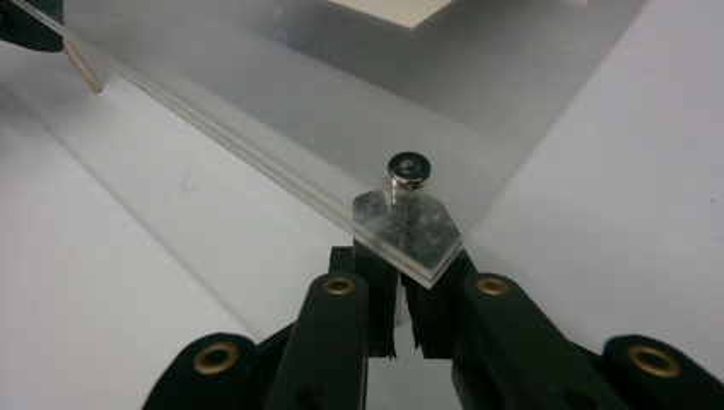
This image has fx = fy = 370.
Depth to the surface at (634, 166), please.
around 13.2 cm
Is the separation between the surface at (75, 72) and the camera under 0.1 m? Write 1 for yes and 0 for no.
0
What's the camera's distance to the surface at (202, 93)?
around 19.2 cm
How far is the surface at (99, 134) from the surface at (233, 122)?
around 7.3 cm
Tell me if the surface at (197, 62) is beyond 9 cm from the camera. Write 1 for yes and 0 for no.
1
